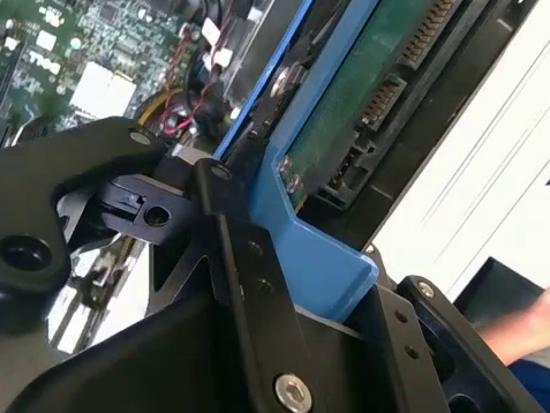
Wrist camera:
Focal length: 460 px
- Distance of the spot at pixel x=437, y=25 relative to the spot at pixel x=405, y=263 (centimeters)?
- 47.9 cm
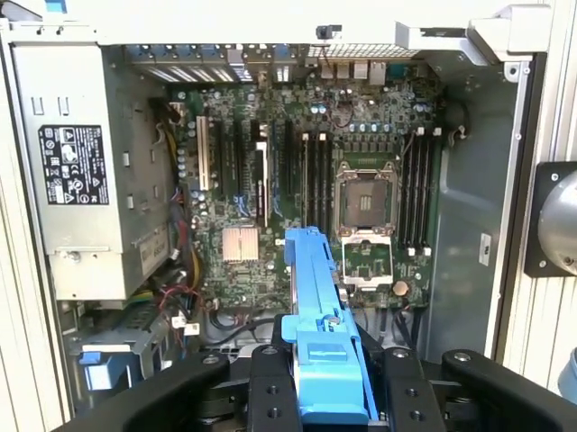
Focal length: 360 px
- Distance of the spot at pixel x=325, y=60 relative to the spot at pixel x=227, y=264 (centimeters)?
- 27.1 cm
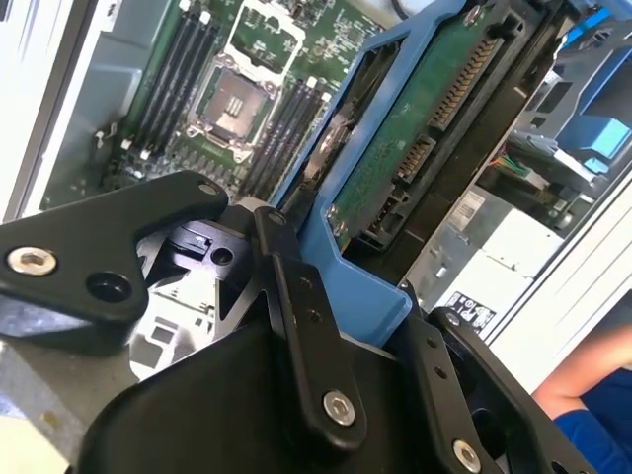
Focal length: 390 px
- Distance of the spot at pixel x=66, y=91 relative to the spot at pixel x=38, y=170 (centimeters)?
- 6.4 cm
